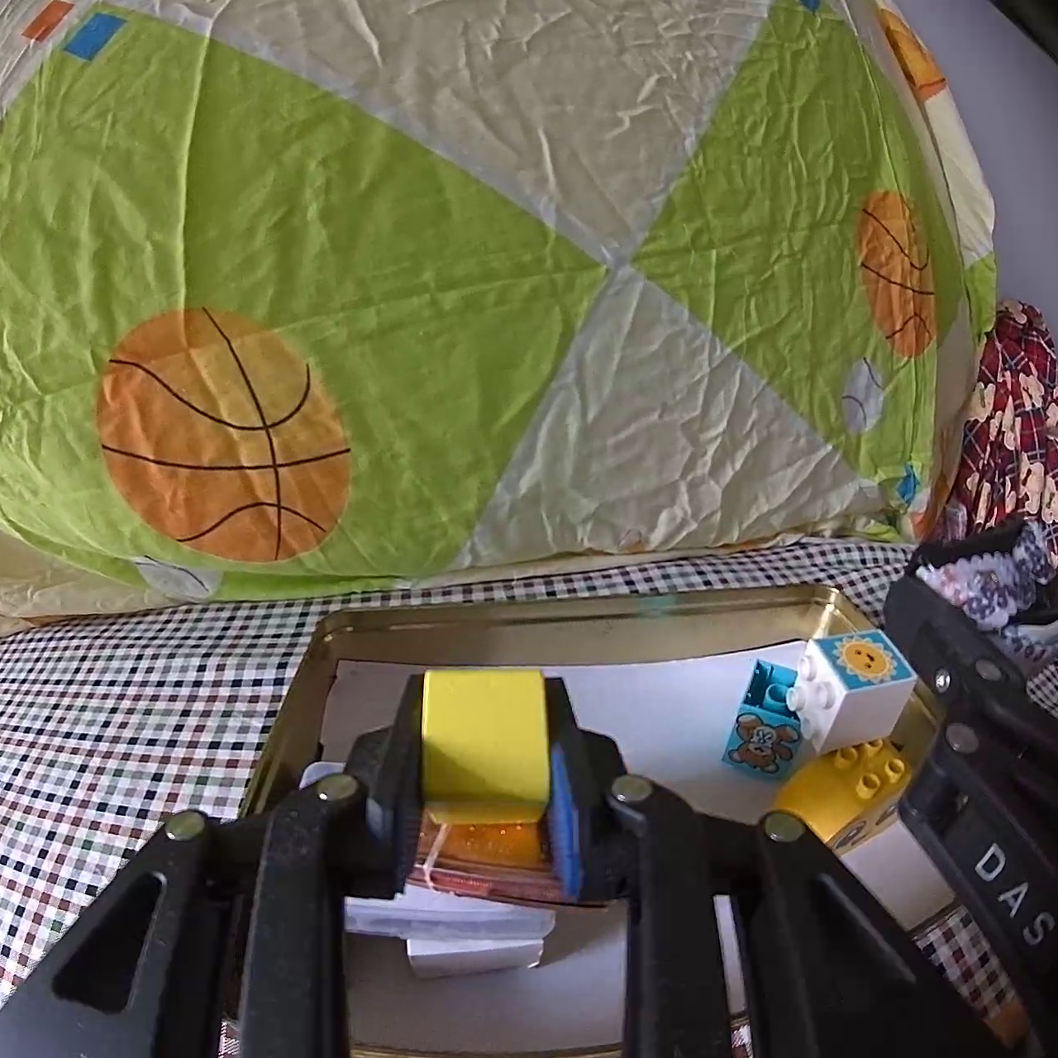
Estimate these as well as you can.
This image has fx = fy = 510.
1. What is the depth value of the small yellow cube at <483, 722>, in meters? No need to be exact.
Approximately 0.09m
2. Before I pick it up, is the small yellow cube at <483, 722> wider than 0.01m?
Yes
